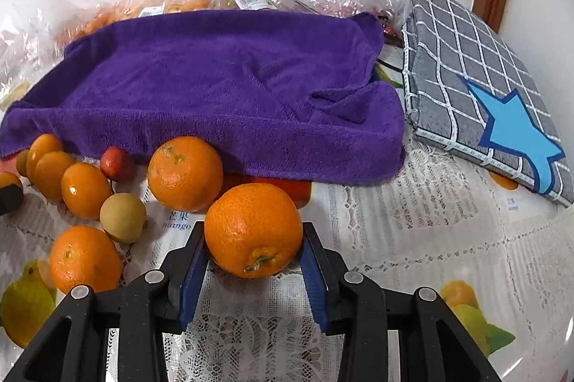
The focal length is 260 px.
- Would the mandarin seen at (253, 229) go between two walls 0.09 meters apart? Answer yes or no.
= Yes
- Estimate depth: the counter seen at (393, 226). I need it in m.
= 0.127
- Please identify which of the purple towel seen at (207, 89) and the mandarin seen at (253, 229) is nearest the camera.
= mandarin
